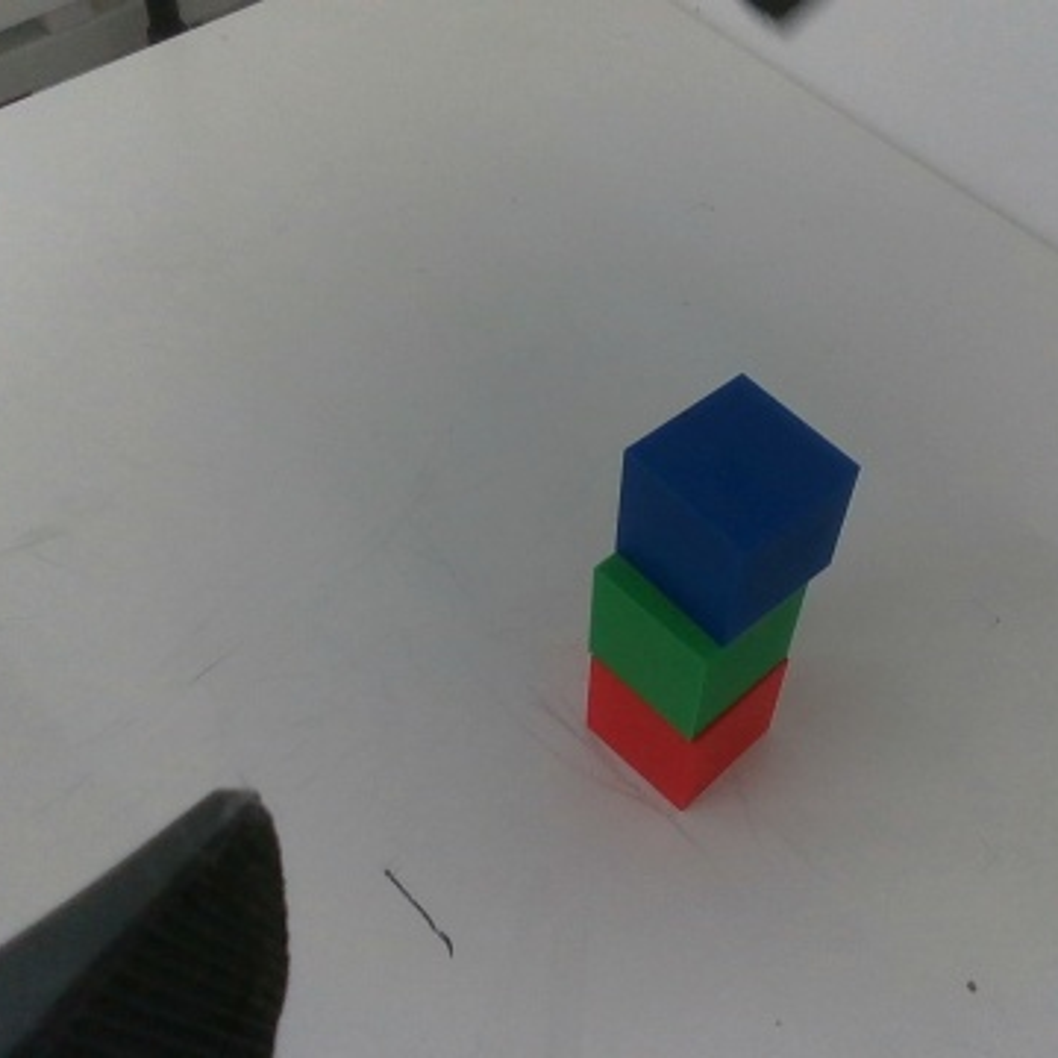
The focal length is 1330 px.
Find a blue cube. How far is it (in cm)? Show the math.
Pixel: (733, 474)
Edges: (657, 583), (805, 424)
Apparent size = sqrt((805 - 657)^2 + (583 - 424)^2) = 217 px
Real size ≈ 6.6 cm
Depth = focal length * real size / apparent size = 1330 * 6.6 / 217 = 40.5 cm
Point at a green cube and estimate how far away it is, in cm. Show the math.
Pixel: (689, 674)
Edges: (592, 636), (771, 668)
Apparent size = sqrt((771 - 592)^2 + (668 - 636)^2) = 182 px
Real size ≈ 6.1 cm
Depth = focal length * real size / apparent size = 1330 * 6.1 / 182 = 44.6 cm
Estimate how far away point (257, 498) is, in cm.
55.4
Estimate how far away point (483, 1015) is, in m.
0.439
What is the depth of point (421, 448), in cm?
57.3
